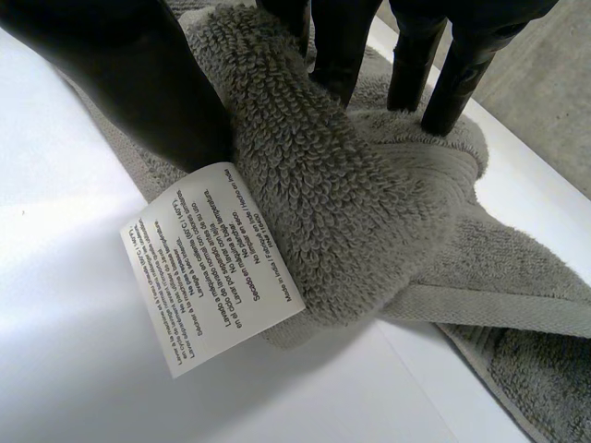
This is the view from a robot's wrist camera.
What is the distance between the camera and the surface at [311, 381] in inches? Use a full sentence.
The z-distance from the camera to the surface at [311, 381] is 5.4 inches.
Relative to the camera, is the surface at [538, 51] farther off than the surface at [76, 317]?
Yep.
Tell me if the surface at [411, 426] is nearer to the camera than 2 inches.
Nope.
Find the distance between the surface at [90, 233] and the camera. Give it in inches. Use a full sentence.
The distance between the lens and the surface at [90, 233] is 5.6 inches.
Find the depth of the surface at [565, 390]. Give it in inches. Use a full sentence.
The camera's distance to the surface at [565, 390] comes out to 6.9 inches.
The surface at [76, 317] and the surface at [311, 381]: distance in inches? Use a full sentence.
The distance from the surface at [76, 317] to the surface at [311, 381] is 3.4 inches.
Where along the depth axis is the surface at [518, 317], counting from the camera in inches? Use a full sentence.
Along the camera's viewing axis, the surface at [518, 317] is 6.0 inches out.
